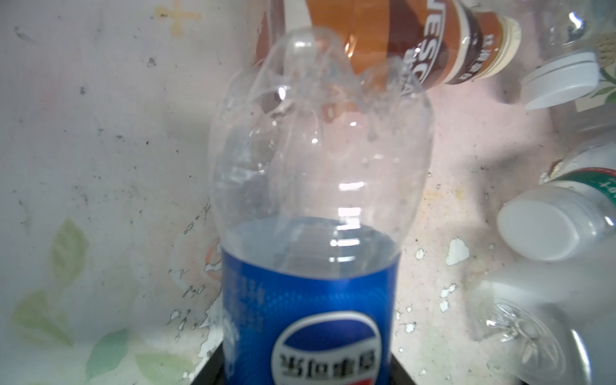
Can you estimate how far pixel (514, 337) is from pixel (454, 52), in inches? No need to be exact. Say it as you would aloud.
Answer:
six inches
Estimate the distance from the camera to pixel (518, 186). (in inches) No need to be exact. Say it as you would aloud.
Answer:
seven inches
From this vantage point, how far off is pixel (454, 52), in inches? No need to be exact. Say it as you would aloud.
Answer:
four inches
Estimate depth: pixel (514, 337). (in inches) No need to be exact. Say it as you would aloud.
Answer:
five inches
Find the depth of pixel (84, 245). (in inches) No need to be exact. Say it as you would aloud.
Answer:
four inches
Guess how far pixel (540, 362) is from the lens. (in inches) No need to be exact. Say it as you would aloud.
Answer:
five inches
What's the z-distance of pixel (202, 283) from the camera, in inches? No need to be exact. Say it as you would aloud.
Answer:
five inches
